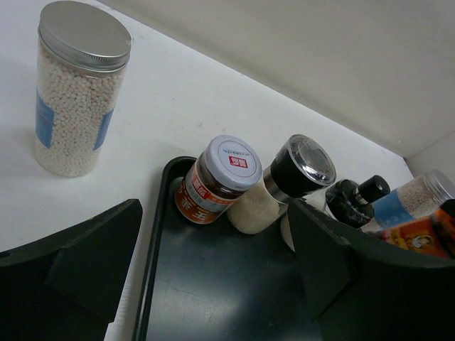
**I need to know whether the grey-lidded jar near (84, 44) is less than 8cm from the hand's fingertips. Yes or no?**
no

